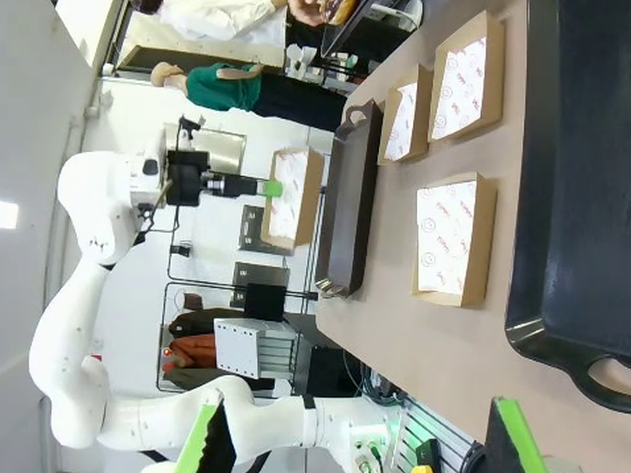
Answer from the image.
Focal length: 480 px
whether pixel (611, 135) is farther from the viewer than pixel (404, 377)
True or false?
Answer: False.
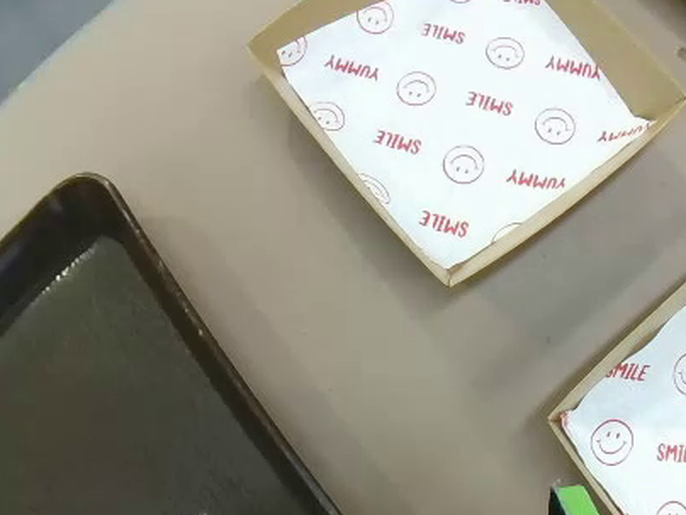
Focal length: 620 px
whether pixel (685, 7) is farther from the viewer than pixel (60, 114)
True or false?
Answer: False.
